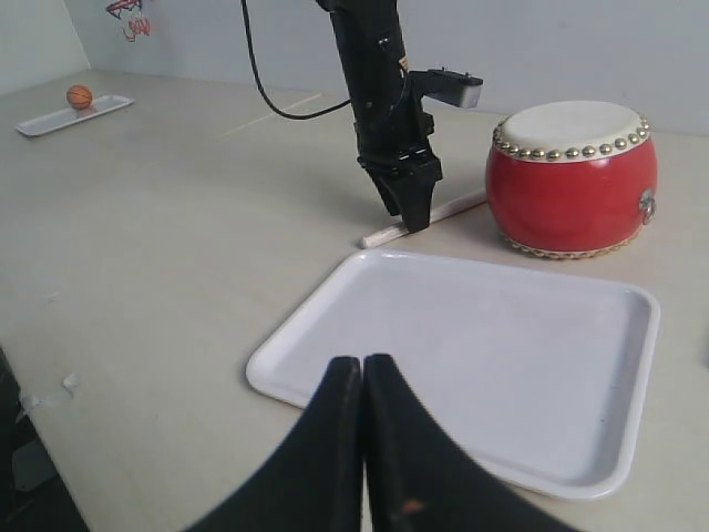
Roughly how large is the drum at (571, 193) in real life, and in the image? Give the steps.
Real size ≈ 14.3 cm
Edge pixels: (571, 101), (571, 257)
Size in pixels = 257 - 101 = 156 px
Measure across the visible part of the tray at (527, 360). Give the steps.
Real size ≈ 26.5 cm
Edge pixels: (279, 328), (643, 401)
Size in pixels = sqrt((643 - 279)^2 + (401 - 328)^2) = 371 px
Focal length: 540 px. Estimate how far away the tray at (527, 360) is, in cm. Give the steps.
Distance from the camera = focal length * real size / size in pixels = 540 * 26.5 / 371 = 38.6 cm
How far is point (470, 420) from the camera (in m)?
0.348
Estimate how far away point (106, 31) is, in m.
1.623
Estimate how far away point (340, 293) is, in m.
0.490
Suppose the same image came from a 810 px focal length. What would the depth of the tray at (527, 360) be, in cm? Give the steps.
Distance from the camera = focal length * real size / size in pixels = 810 * 26.5 / 371 = 57.9 cm
